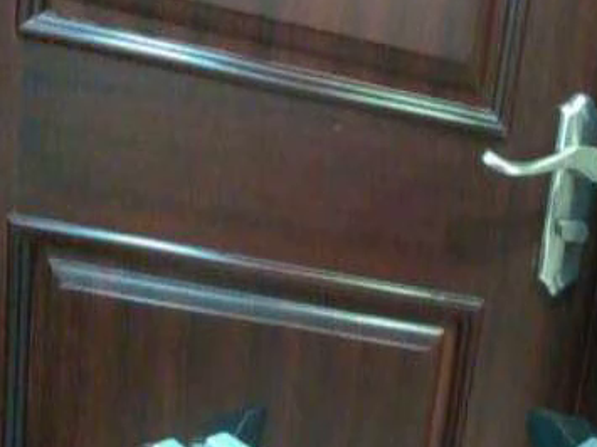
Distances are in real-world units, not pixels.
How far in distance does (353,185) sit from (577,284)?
0.241 meters

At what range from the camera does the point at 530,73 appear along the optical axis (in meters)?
0.511

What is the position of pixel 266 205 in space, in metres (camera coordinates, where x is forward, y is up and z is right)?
(0.539, 0.013, -0.029)

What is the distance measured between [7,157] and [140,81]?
13.4 cm

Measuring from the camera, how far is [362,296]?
545 millimetres

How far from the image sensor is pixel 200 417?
56.9cm

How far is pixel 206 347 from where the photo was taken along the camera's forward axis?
1.835 ft

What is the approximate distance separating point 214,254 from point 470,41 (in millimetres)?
291

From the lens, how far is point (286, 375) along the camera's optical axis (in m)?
0.560

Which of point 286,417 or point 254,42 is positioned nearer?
point 254,42

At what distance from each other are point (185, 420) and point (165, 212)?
0.526 ft

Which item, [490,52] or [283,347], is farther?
[283,347]

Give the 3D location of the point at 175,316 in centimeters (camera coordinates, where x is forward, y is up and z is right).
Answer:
(55.7, -6.9, -11.8)

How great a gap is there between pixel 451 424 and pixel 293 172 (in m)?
0.257

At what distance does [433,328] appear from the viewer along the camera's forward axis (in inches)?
21.49

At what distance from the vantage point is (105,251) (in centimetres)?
55.1

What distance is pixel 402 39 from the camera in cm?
51.4

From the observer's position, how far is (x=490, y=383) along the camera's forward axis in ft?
1.806

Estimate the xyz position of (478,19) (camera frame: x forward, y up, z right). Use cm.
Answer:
(50.8, 14.6, 17.2)

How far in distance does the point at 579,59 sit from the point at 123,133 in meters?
0.439
